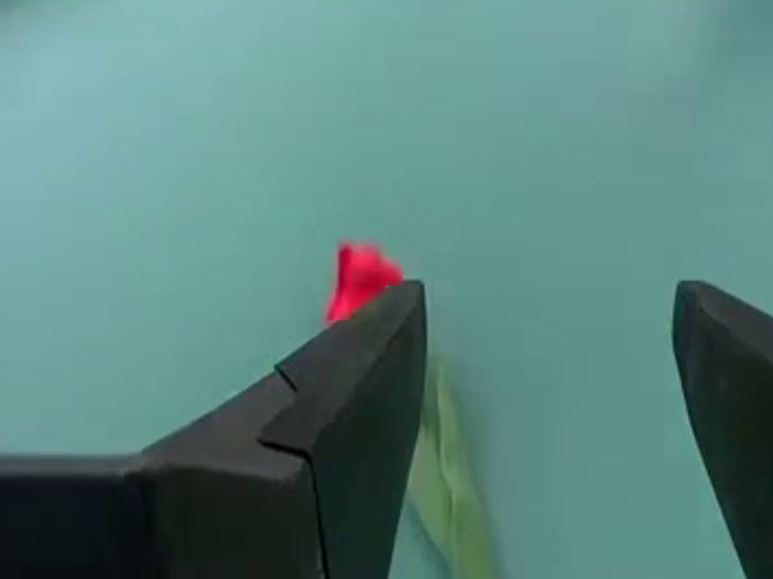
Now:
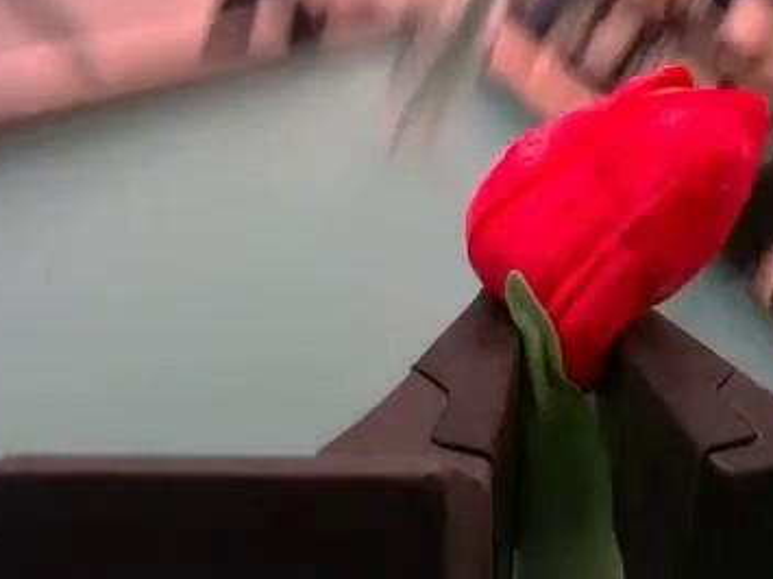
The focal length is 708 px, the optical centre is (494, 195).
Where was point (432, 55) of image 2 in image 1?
out of view
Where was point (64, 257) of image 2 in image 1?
[173, 9]
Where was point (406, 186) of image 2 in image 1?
out of view
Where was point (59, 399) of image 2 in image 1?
[201, 109]
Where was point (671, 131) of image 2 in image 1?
moved
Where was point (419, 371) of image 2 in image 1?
on the gripper
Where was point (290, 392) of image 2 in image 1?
[390, 80]
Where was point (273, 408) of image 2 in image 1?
[377, 93]
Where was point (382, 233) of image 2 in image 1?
out of view
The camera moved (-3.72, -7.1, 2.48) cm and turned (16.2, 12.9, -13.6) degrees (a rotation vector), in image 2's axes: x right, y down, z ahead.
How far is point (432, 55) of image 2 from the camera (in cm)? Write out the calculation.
In image 1: out of view, so can't triangulate
Depth by eye ≈ 50.8 cm
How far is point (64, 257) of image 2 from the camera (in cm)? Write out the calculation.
In image 1: (173, 9)
Lens distortion: small
Corrected for the turn = (173, 9) rotated by (-16.2, -12.9, 13.6) degrees = (16, 107)
Shift in y = 107 − 257 = -150 px
Pixels from centre = 107 − 195 = -88 px
Depth = (focal length × move down − pixels from centre × move ahead) / shift = (708 × (-7.1) − (-88) × 2.48) / (-150) = (-5026.8 − (-218.24)) / (-150) = -4808.56 / (-150) = 32.1 cm
